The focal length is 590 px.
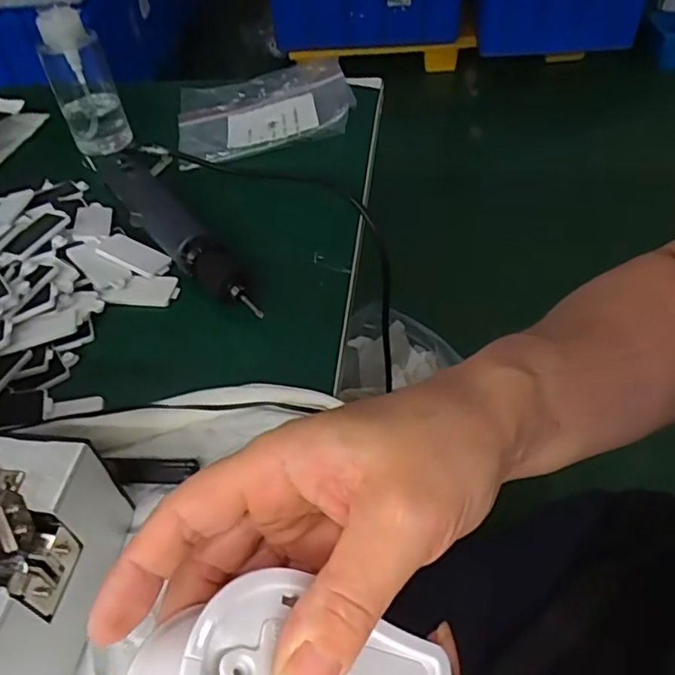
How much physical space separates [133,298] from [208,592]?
0.328 meters

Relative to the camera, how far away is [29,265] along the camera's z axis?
484 millimetres

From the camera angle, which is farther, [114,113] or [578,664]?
[114,113]

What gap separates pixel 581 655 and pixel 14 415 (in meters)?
0.395

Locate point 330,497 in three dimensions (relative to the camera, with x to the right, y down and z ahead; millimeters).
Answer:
(-2, 52, 192)

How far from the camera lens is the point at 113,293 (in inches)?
19.22

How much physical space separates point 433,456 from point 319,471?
0.037 metres

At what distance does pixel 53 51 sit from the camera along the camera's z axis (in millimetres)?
586

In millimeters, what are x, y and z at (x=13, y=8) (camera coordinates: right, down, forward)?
(-973, -986, 1772)

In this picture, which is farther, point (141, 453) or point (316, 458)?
point (141, 453)

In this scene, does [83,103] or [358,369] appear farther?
[358,369]

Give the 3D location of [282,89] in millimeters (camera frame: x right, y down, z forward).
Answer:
(-64, -289, 688)

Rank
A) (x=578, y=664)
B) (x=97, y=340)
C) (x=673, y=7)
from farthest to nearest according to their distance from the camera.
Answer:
(x=673, y=7)
(x=97, y=340)
(x=578, y=664)

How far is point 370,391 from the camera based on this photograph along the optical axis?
862mm

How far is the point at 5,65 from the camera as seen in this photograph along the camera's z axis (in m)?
1.817

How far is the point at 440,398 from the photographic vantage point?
203 millimetres

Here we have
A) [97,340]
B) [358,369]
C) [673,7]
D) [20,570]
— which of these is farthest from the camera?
[673,7]

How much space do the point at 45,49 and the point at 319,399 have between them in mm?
464

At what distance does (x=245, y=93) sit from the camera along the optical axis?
71.4 cm

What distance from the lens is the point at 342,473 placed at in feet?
0.623

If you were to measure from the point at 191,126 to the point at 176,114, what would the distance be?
1.59 inches

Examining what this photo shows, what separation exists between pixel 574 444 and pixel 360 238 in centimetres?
31.3

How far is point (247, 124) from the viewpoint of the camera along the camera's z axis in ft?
2.140
